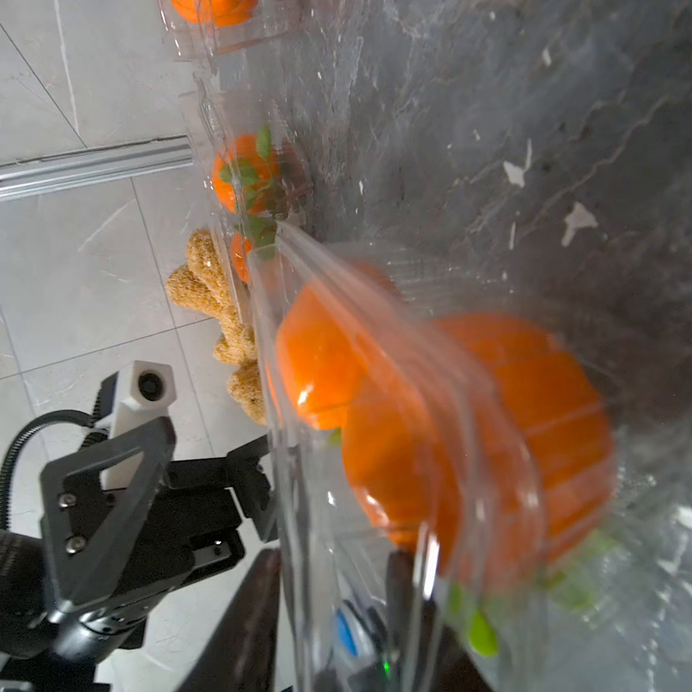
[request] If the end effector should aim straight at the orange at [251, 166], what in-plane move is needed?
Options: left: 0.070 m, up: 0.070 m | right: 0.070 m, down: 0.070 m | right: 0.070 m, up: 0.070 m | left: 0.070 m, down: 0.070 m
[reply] left: 0.070 m, up: 0.070 m
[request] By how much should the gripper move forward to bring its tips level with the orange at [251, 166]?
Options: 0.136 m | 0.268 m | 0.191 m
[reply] 0.268 m
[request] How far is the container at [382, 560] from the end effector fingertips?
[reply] 0.013 m
